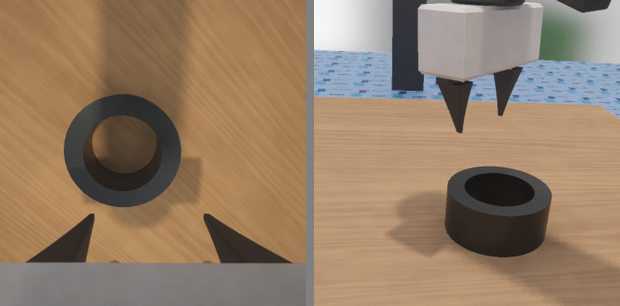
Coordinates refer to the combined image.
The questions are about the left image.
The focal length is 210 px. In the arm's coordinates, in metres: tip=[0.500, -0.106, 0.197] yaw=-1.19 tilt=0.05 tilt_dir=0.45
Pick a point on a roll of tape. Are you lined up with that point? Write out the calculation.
Roll of tape: at (108, 179)
Where the gripper would land: (141, 157)
Offset right in the image ~ -0.036 m
Offset up in the image ~ -0.016 m
Image right, in the arm's axes = (cos(yaw), sin(yaw)) = (cos(-1.19), sin(-1.19)) = (0.372, -0.928)
Image up, in the arm's axes = (-sin(yaw), cos(yaw)) = (0.928, 0.372)
Move = offset right * image right + offset up * image up = -0.036 * (0.372, -0.928) + (-0.016) * (0.928, 0.372) = (-0.028, 0.027) m
New position = tip + move = (0.500, -0.106) + (-0.028, 0.027) = (0.472, -0.079) m
Distance to move = sqrt((-0.028)**2 + 0.027**2) = 0.039 m
Lined up (within 0.02 m)? 0.039 >= 0.02, so no
